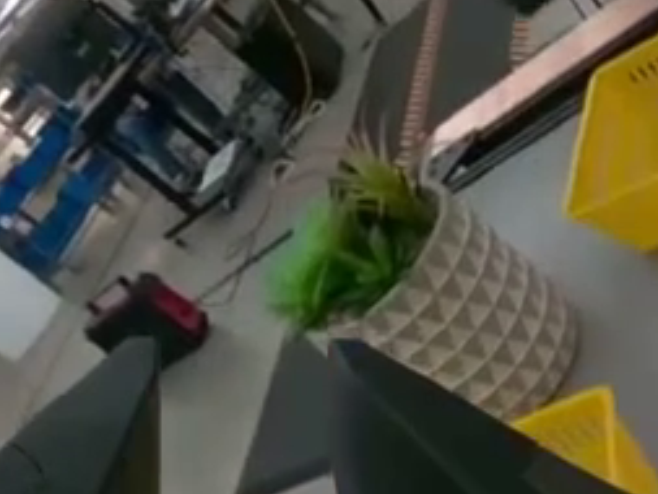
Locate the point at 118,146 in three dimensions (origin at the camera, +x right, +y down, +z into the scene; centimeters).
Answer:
(-98.6, -46.9, 383.1)

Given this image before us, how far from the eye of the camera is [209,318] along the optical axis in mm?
3639

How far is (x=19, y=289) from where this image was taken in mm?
4407

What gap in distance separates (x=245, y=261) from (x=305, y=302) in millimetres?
3164

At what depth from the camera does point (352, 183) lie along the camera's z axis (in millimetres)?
534

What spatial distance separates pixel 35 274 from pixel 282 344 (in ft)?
6.843

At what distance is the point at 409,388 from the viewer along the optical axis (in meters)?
0.092

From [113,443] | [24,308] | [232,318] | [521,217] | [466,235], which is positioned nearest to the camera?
[113,443]

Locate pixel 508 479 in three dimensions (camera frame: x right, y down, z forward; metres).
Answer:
(0.014, 0.019, 0.072)

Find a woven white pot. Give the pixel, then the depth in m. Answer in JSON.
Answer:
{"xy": [422, 284], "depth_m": 0.502}

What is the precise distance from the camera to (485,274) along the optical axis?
52.1 centimetres

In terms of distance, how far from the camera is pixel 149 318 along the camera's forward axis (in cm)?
350.3

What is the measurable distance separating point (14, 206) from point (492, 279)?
4232 mm

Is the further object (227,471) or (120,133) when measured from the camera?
(120,133)

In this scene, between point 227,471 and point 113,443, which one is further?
point 227,471

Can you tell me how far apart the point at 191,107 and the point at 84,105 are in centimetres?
50.0

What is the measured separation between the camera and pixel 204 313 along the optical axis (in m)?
3.653

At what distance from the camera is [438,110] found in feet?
9.956
